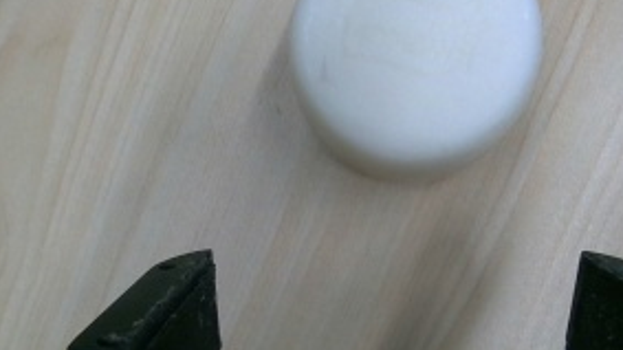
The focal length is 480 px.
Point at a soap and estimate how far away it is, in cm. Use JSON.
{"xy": [414, 56], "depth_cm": 11.4}
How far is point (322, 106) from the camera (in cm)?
11.7
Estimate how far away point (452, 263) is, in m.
0.150
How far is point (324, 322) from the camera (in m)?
0.154
